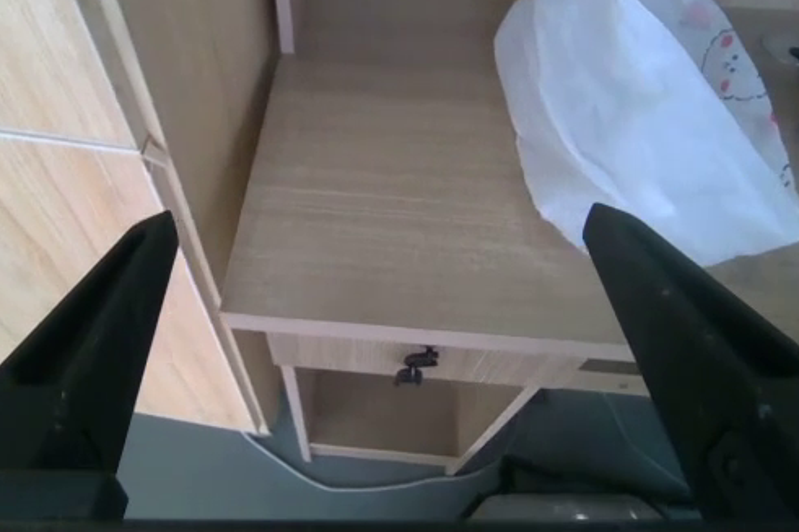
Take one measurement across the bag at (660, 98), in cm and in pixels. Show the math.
Real span ≈ 22.9 cm
Edges: (522, 160), (749, 59)
Span in the image = √((749 - 522)² + (160 - 59)²) = 248 px
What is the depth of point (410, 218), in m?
0.468
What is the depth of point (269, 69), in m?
0.594
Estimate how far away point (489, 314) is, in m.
0.418
